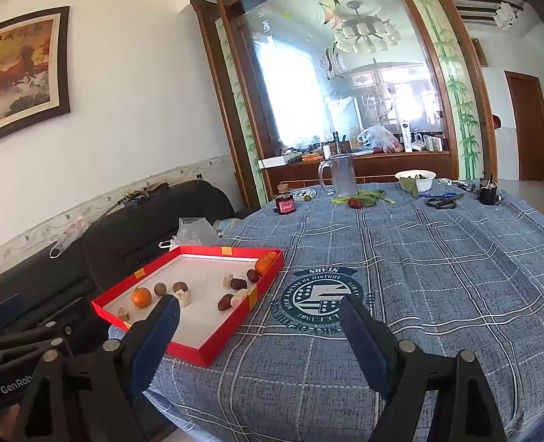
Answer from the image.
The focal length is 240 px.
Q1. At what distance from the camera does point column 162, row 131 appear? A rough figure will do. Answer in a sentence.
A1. Measured from the camera, point column 162, row 131 is 1483 mm away.

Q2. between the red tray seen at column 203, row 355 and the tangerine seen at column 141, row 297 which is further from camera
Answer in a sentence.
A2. Between the red tray seen at column 203, row 355 and the tangerine seen at column 141, row 297, the object deeper in the scene is the tangerine.

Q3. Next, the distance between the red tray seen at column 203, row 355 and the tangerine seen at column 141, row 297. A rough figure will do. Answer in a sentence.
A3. Measured in 3D, the distance from the red tray seen at column 203, row 355 to the tangerine seen at column 141, row 297 is 179 mm.

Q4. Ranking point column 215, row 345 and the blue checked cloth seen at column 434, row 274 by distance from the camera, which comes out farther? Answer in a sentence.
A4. For point column 215, row 345 versus the blue checked cloth seen at column 434, row 274, the deeper object is the blue checked cloth seen at column 434, row 274.

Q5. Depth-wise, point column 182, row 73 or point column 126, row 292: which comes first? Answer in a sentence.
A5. Between point column 182, row 73 and point column 126, row 292, the one that comes first in depth is point column 126, row 292.

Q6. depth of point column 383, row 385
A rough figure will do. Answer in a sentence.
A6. Measured from the camera, point column 383, row 385 is 59 mm away.

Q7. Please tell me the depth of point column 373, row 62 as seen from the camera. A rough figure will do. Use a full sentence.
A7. The distance between the camera and point column 373, row 62 comes out to 1070 mm.

